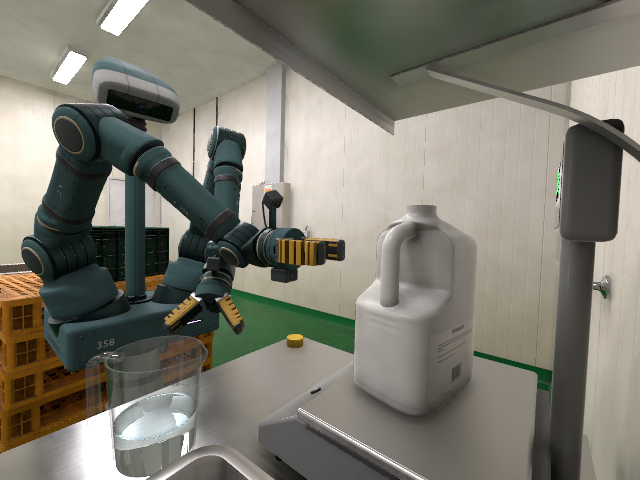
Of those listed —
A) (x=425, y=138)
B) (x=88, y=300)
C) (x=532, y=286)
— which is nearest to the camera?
(x=88, y=300)

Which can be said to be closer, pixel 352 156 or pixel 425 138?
pixel 425 138

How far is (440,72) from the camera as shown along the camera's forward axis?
285 mm

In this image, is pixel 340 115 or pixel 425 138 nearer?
pixel 425 138

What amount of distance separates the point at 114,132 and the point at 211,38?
4057 mm

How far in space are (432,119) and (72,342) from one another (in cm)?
316.3

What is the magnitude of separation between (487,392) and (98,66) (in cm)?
111.4

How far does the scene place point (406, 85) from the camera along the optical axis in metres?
0.34

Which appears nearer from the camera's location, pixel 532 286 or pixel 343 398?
pixel 343 398

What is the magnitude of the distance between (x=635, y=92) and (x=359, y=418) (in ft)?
2.16

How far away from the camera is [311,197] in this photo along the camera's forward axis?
153.12 inches

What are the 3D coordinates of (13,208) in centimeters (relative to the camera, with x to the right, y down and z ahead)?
(-522.1, -53.7, 483.7)

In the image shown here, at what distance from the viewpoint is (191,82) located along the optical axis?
473.4cm

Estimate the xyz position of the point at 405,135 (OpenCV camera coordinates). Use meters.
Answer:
(0.920, -1.124, 3.055)

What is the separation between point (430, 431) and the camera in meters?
0.31

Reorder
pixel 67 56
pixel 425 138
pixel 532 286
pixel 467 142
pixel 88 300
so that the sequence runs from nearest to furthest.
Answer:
pixel 88 300, pixel 532 286, pixel 467 142, pixel 425 138, pixel 67 56

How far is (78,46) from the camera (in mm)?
3845

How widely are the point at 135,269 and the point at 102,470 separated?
1.946ft

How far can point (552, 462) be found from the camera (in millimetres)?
313

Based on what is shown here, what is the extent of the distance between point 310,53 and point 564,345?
0.40 m

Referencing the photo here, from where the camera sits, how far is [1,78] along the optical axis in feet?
15.30

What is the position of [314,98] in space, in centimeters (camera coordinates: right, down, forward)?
(-7.4, -190.9, 383.0)

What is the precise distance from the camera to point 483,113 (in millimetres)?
2596
